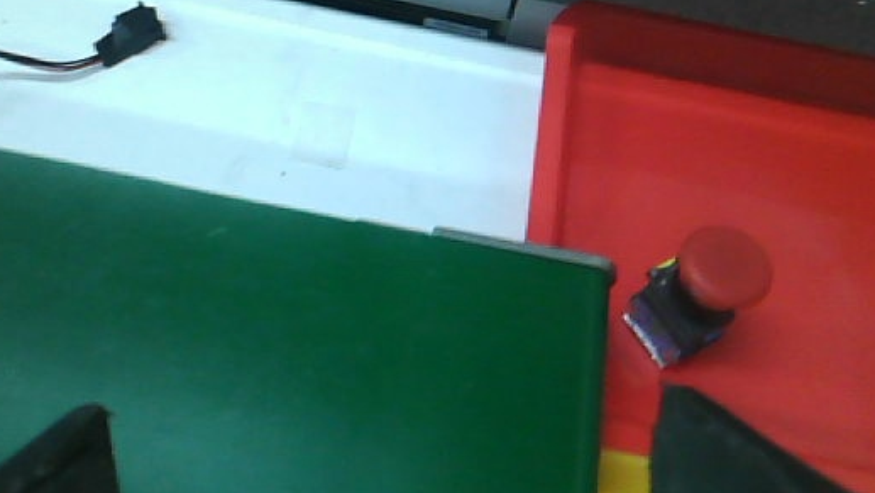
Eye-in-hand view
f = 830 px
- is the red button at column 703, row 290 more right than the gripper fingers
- Yes.
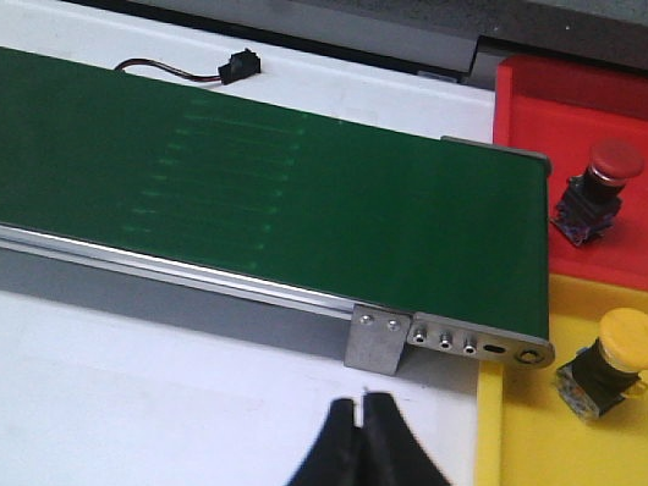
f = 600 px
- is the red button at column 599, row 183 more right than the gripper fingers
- Yes.
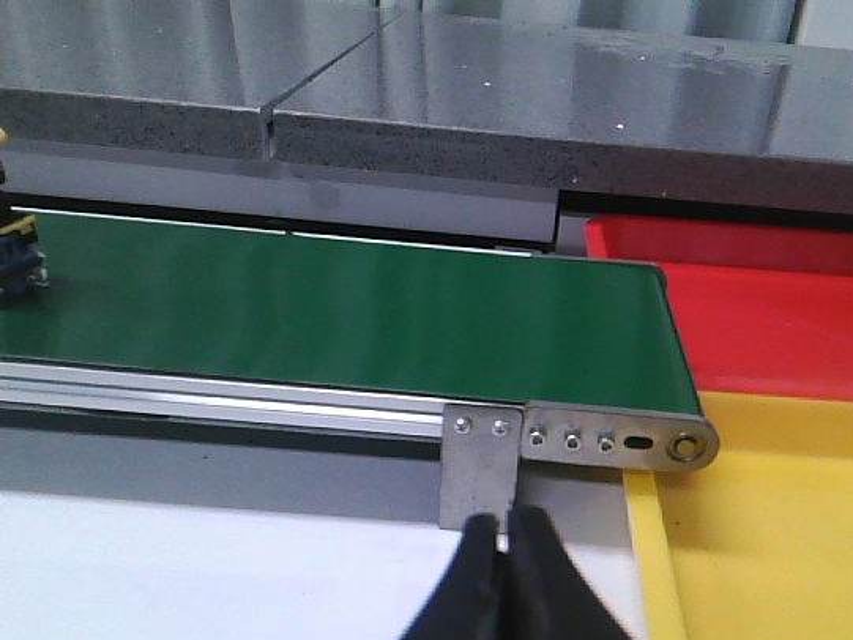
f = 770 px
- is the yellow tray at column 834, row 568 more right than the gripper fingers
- Yes.
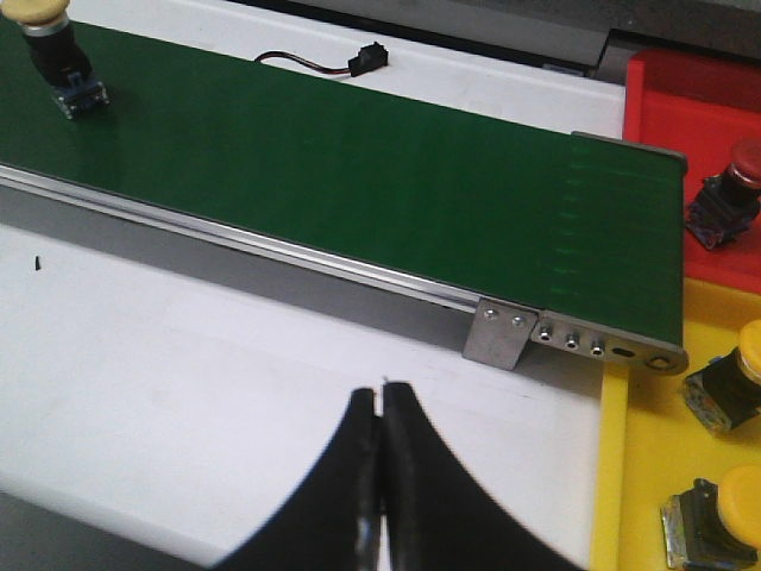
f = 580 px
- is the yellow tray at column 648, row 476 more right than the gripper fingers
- Yes.
